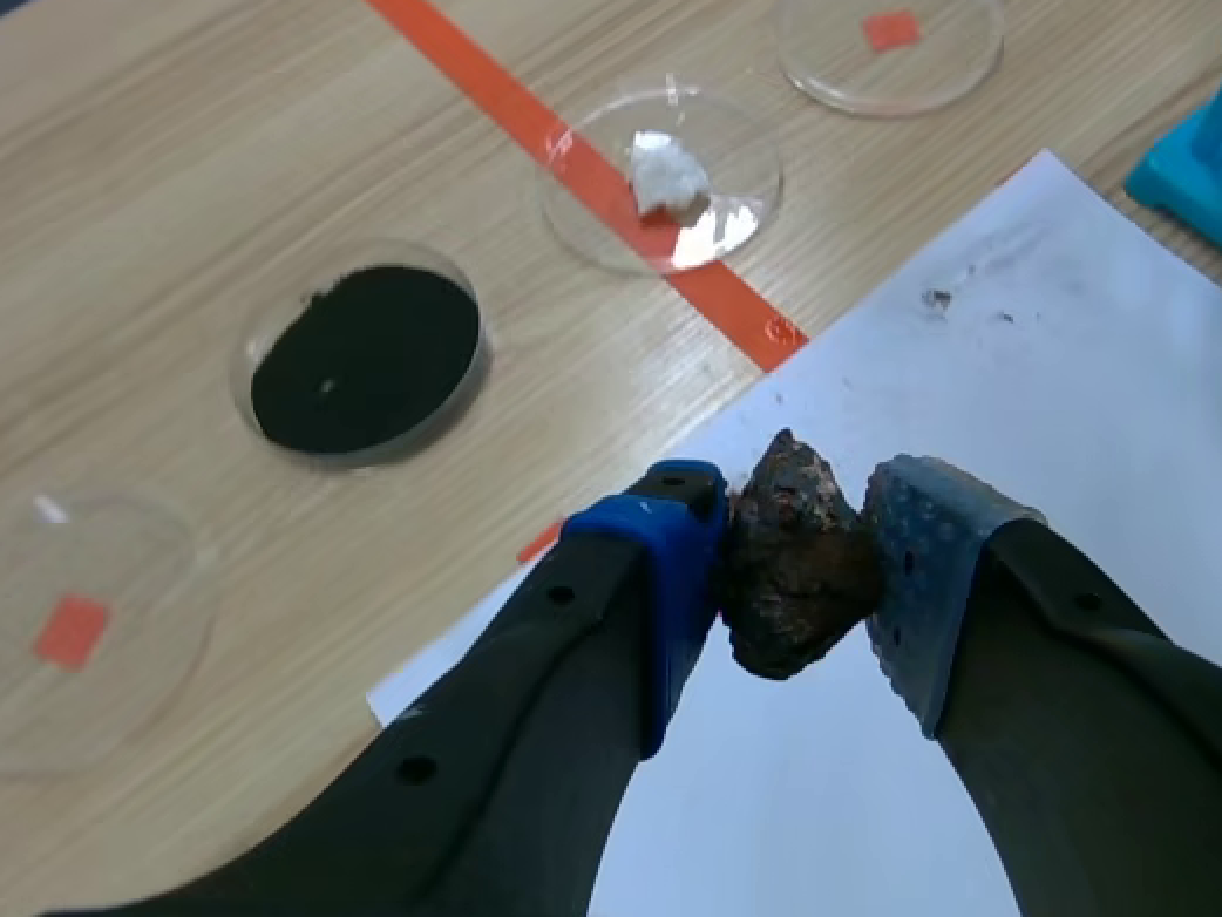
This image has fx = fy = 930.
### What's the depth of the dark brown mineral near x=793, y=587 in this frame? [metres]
Roughly 0.139 m.

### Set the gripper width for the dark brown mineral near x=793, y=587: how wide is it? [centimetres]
I'd estimate 2.5 cm.

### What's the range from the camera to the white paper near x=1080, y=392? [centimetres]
I'd estimate 29.8 cm.

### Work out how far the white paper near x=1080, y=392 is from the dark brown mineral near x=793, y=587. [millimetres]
Just about 197 mm.

